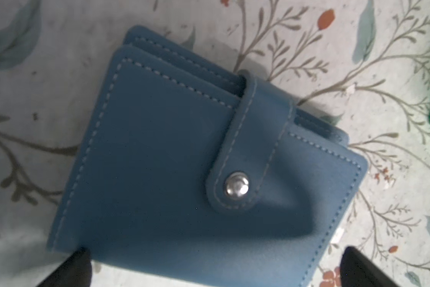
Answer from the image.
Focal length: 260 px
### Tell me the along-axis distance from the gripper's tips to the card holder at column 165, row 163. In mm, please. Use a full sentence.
To be level with the card holder at column 165, row 163, the gripper must still advance 10 millimetres.

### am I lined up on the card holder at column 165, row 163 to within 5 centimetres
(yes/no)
Yes

